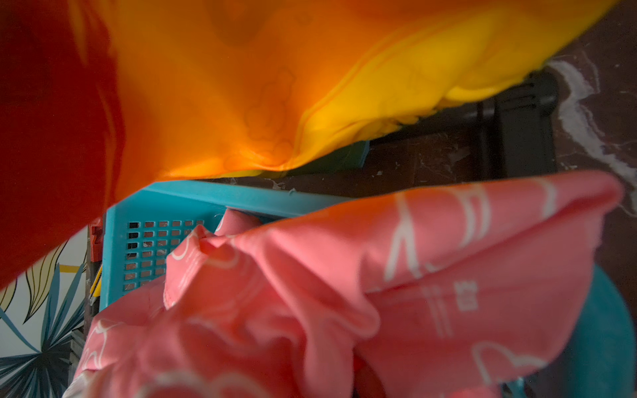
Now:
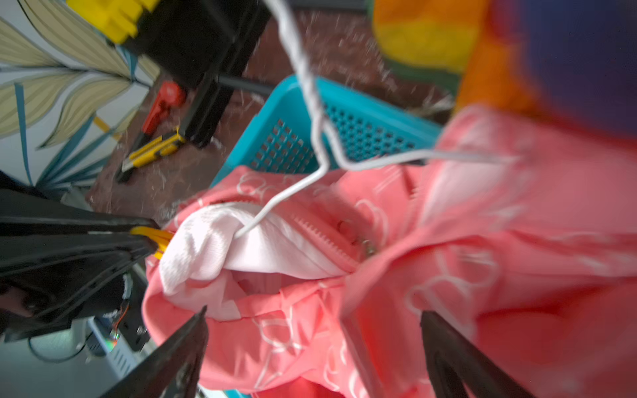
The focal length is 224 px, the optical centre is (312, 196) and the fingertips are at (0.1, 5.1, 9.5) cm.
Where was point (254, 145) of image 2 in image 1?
[115, 260]
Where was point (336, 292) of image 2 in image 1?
out of view
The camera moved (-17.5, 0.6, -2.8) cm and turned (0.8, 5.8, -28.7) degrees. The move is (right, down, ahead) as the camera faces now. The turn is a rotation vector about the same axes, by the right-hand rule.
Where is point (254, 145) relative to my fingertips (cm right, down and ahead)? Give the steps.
In image 1: (115, 260)
Lens distortion: small
Without the rotation = (115, 260) rotated by (-0.8, -5.8, 28.7) degrees = (63, 151)
Disparity in x = 63 − 254 = -191 px
Pixels from centre = 63 − 312 = -249 px
Depth = (focal length × move right − pixels from centre × move ahead) ÷ disparity = (224 × (-17.5) − (-249) × (-2.8)) ÷ (-191) = (-3920 − 697.2) ÷ (-191) = -4617.2 ÷ (-191) = 24.2 cm
Right of the camera ≈ -6.3 cm
Down from the camera ≈ -5.1 cm
From the fingertips = (right, down, depth) − fingertips = (-6.3, -5.1, 24.2) − (0.1, 5.1, 9.5) = (-6.4, -10.2, 14.7) cm
Between the fingers? no
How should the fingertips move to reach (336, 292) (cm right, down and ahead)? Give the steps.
In image 1: out of view, so can't triangulate
Estimated depth ≈ 15.4 cm
Right of the camera ≈ 1.6 cm
Down from the camera ≈ 6.2 cm
From the fingertips = (right, down, depth) − fingertips = (1.6, 6.2, 15.4) − (0.1, 5.1, 9.5) = (1.5, 1.1, 5.9) cm
Between the fingers? no
